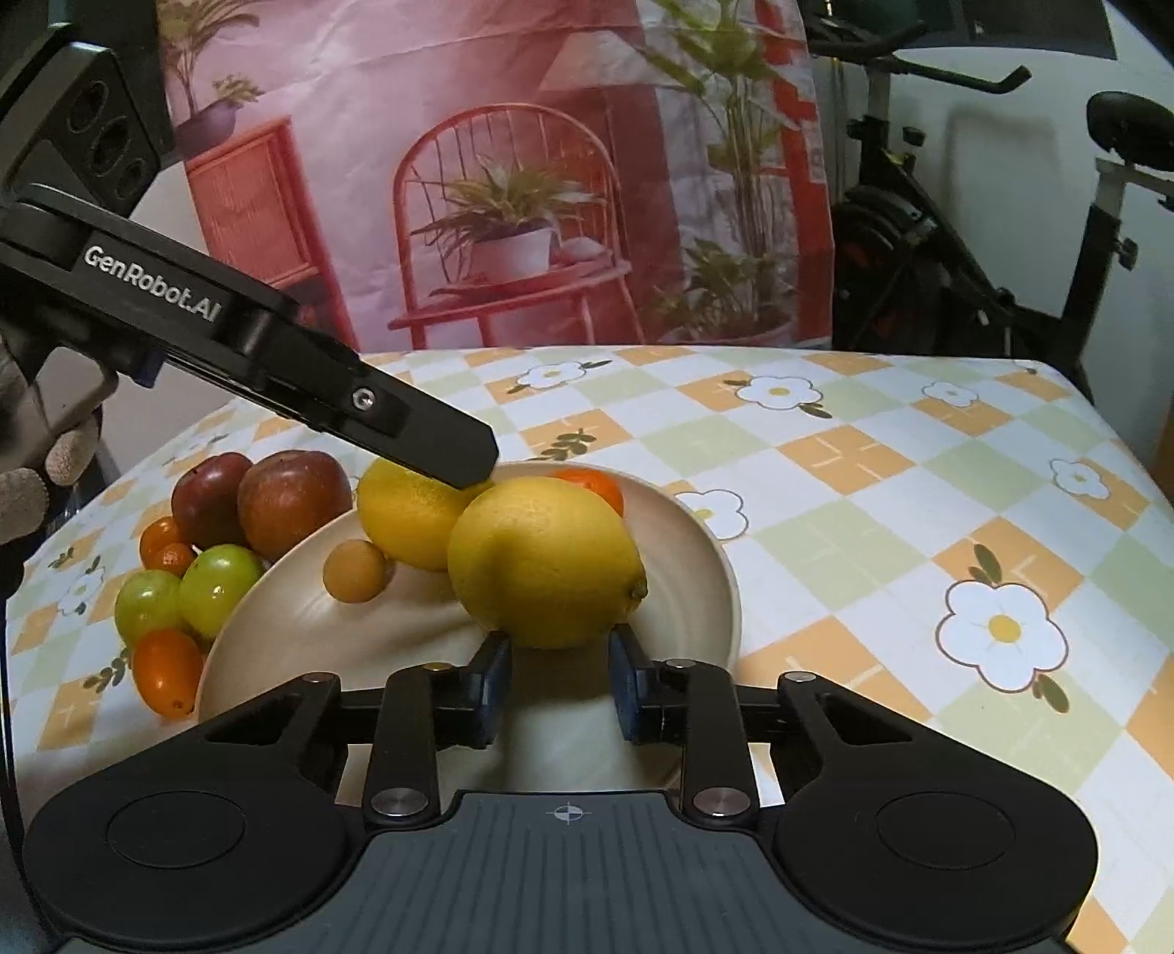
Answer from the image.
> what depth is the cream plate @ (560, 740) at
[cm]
15.6
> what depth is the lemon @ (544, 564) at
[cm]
14.1
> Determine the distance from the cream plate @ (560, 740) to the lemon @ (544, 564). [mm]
58
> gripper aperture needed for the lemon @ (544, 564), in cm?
5.1
